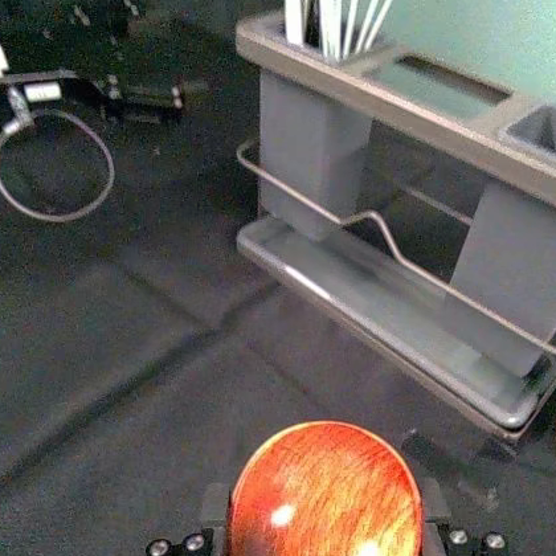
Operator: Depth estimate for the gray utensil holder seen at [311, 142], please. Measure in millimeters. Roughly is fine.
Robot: 304 mm
